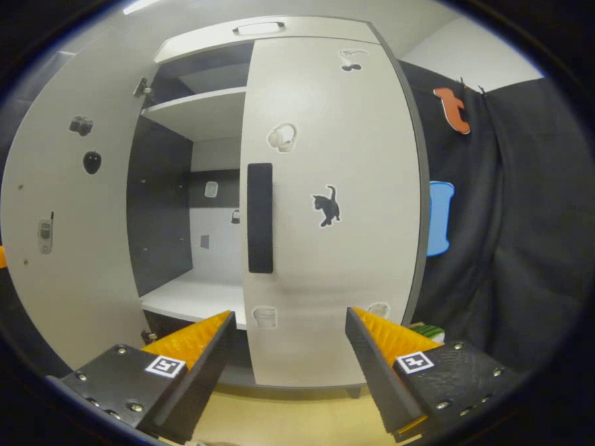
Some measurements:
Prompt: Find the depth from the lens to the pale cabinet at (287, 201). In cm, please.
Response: 25.2

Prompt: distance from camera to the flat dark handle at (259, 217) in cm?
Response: 21.9

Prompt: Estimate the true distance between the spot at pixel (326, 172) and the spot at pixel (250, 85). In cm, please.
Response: 19.1

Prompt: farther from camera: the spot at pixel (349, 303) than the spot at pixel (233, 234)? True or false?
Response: False.

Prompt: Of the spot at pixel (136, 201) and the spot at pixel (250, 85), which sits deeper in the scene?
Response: spot at pixel (136, 201)

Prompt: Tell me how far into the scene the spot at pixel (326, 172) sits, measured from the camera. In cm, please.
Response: 24.8

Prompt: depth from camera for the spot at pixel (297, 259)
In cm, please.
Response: 25.7

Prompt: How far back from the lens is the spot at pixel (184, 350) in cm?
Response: 8.1

